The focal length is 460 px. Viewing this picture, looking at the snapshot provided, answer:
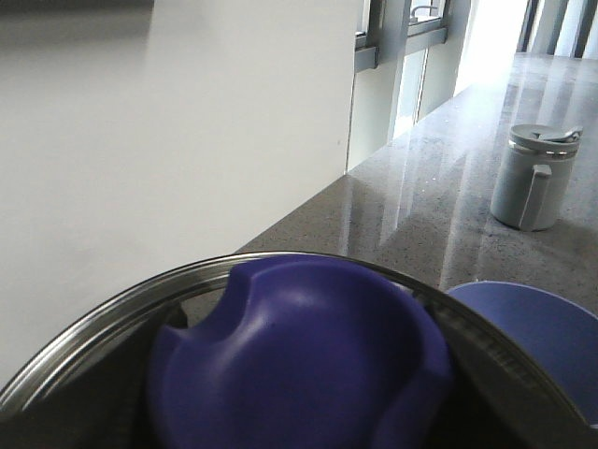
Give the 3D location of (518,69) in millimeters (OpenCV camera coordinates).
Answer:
(795, -493, 1690)

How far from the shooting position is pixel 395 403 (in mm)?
99

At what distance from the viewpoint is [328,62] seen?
61.5 centimetres

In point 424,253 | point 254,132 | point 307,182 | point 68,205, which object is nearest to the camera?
point 68,205

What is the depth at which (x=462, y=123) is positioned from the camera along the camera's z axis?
105.1 cm

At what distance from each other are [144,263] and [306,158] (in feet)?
0.962

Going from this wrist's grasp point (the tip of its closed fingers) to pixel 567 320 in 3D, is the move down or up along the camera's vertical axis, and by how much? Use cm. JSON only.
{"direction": "down", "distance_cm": 6.3}

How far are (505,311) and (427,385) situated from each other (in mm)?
358

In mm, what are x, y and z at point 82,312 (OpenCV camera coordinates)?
(-175, 87, 376)

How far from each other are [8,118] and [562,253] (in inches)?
23.61

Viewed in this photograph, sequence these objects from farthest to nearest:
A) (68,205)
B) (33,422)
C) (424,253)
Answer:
1. (424,253)
2. (68,205)
3. (33,422)

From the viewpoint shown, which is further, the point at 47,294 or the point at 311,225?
the point at 311,225

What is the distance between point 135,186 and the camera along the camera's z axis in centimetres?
38.8

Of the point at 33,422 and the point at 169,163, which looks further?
the point at 169,163

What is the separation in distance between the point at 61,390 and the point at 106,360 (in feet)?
0.033

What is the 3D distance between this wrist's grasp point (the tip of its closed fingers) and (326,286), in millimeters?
14

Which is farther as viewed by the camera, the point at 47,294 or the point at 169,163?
the point at 169,163

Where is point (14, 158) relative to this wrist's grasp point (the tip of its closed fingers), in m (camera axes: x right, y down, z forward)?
(-0.181, -0.063, 0.180)

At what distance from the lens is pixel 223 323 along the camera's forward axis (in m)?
0.108

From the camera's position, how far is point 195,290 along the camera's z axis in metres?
0.167

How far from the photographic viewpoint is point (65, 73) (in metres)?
0.310

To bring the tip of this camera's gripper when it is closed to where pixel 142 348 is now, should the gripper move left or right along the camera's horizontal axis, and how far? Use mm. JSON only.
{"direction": "left", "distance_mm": 32}

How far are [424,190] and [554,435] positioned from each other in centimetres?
68.9

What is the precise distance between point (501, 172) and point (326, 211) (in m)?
0.246

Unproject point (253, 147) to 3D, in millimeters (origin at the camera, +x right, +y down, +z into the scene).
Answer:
(-52, -66, 519)

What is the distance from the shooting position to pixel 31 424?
0.207 ft

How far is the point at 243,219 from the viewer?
543mm
